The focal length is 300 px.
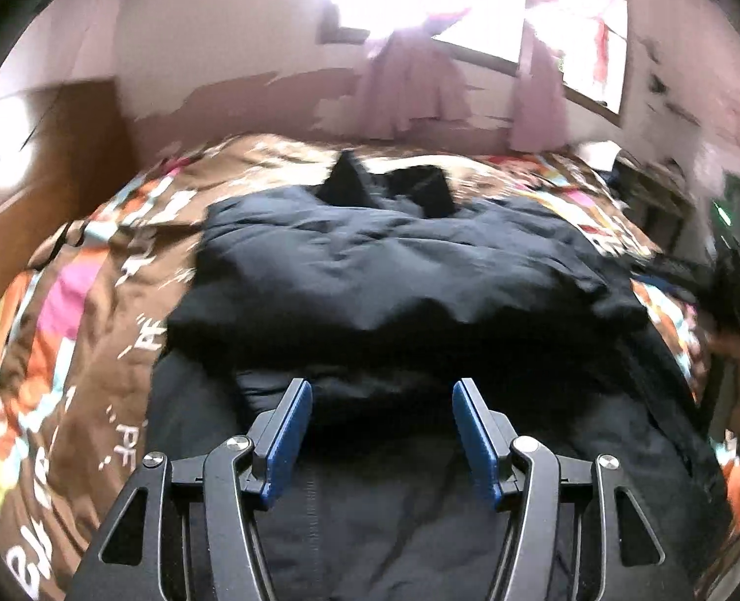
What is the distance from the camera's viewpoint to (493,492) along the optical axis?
0.202 ft

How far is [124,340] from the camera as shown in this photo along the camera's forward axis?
210 mm

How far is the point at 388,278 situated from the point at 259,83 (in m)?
1.21

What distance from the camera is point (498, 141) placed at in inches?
46.89

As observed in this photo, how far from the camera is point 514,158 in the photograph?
1.12 m

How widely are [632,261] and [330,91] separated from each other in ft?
3.88

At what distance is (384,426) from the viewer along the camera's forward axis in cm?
16.6

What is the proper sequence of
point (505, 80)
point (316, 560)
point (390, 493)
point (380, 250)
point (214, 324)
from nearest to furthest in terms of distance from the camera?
point (316, 560)
point (390, 493)
point (214, 324)
point (380, 250)
point (505, 80)

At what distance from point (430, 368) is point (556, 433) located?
0.373 feet

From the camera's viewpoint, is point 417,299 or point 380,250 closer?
point 417,299

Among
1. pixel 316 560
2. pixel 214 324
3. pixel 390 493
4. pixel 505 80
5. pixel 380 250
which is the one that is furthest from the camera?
pixel 505 80

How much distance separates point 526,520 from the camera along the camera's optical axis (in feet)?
0.15

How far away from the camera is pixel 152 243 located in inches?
15.79

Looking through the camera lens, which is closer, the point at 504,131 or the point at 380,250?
the point at 380,250

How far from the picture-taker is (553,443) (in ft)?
0.54

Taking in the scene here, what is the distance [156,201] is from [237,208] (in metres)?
0.51

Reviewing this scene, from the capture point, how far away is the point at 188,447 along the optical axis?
0.438 feet

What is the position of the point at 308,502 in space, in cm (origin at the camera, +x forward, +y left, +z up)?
(12.8, 3.3, -10.3)

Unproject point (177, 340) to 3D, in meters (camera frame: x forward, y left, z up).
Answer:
(0.178, 0.135, -0.027)

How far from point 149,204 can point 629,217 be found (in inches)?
68.47

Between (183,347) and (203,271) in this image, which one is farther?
(203,271)

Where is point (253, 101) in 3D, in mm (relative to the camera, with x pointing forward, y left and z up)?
(950, 473, 799)

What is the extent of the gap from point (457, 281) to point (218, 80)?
1291mm
